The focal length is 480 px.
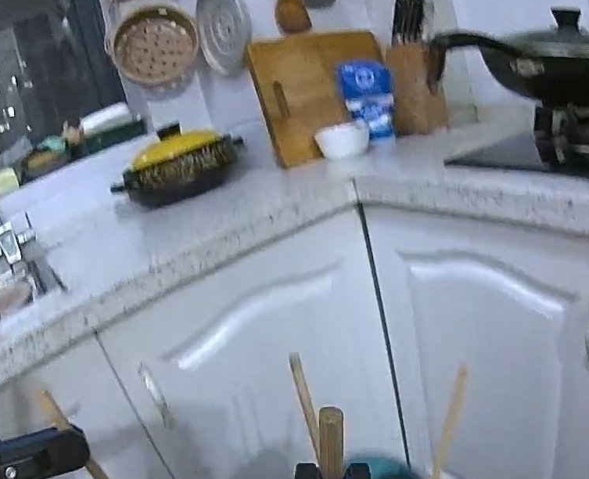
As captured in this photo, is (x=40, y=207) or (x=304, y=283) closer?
(x=304, y=283)

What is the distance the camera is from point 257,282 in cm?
71.6

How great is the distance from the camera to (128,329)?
605 millimetres

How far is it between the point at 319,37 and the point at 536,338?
78.7 cm

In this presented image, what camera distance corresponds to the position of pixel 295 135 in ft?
3.251

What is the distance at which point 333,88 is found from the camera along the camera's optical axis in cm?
105.4

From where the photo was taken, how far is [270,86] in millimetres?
954

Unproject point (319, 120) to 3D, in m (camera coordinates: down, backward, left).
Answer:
(-0.261, -1.025, -0.051)

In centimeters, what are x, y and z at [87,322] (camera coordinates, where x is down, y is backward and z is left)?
(9.2, -55.0, 25.6)

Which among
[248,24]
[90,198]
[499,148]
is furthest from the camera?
[90,198]

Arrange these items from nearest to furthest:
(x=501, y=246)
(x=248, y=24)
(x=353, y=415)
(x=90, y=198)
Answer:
(x=501, y=246) → (x=353, y=415) → (x=248, y=24) → (x=90, y=198)

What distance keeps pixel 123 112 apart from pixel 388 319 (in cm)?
79.7

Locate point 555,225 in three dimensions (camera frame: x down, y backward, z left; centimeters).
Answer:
(-3.0, -49.8, -29.6)

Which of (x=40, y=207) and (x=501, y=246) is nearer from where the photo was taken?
(x=501, y=246)

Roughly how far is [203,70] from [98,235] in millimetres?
501

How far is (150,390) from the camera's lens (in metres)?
0.625

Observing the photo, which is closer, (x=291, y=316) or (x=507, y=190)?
(x=507, y=190)

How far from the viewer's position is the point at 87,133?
108.0 cm

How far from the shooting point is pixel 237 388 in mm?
715

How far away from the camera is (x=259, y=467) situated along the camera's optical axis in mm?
755

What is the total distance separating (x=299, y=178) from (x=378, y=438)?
1.802 feet

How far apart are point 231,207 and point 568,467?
2.266 feet

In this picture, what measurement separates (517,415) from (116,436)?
617mm
